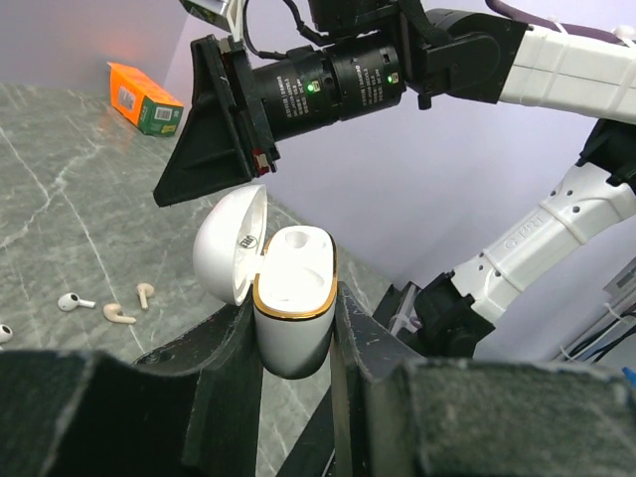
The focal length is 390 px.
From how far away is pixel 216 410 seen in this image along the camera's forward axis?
6.9 cm

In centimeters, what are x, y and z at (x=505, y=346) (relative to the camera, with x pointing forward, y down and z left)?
(75.8, 20.7, -37.0)

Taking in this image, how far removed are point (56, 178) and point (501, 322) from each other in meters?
0.78

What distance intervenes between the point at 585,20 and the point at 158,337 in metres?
0.71

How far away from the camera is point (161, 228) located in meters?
0.53

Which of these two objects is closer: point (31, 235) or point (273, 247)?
point (273, 247)

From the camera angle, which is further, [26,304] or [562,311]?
[562,311]

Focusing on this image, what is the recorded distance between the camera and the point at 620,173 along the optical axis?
0.38 metres

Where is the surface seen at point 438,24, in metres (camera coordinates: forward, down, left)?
(0.277, -0.155, -0.088)

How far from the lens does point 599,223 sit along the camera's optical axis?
39.8cm

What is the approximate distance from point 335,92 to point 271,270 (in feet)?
0.67

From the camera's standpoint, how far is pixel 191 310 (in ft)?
1.43

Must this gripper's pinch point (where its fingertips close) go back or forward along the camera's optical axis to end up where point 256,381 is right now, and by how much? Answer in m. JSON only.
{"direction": "back", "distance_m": 0.037}

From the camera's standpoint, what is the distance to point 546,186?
657 millimetres

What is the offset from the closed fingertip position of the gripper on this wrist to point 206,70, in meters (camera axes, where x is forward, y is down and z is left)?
(0.114, -0.134, 0.069)

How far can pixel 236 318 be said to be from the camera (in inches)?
3.99

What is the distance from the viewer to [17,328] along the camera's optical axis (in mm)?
321

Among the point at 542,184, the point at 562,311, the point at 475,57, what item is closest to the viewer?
the point at 475,57

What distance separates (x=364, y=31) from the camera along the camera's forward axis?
27.0cm

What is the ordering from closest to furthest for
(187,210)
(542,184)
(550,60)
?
(550,60) < (187,210) < (542,184)

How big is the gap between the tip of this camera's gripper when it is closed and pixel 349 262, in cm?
59.6

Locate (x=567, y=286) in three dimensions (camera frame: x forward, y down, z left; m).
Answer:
(0.688, 0.082, -0.448)

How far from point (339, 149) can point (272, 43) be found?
25.2cm

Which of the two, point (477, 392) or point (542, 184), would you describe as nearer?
point (477, 392)

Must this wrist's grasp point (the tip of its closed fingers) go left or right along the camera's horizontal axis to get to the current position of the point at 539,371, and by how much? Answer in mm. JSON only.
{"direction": "right", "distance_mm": 25}

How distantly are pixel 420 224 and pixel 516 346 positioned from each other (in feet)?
0.99

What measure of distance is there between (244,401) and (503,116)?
69.7 centimetres
